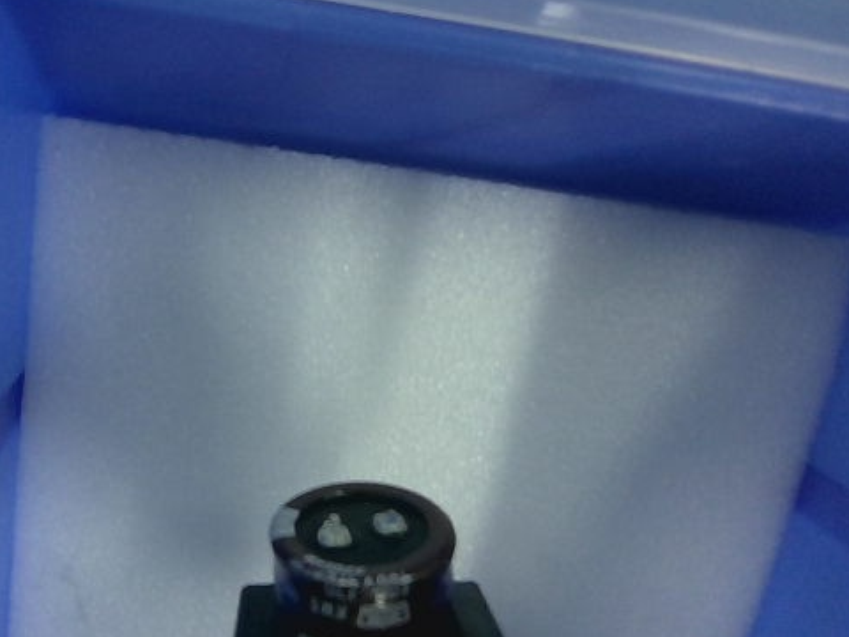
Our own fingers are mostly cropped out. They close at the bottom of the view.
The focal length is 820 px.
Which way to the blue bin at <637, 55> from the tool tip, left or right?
For the blue bin at <637, 55>, it's right.

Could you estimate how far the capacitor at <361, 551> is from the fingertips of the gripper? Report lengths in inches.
I estimate 1.6 in.

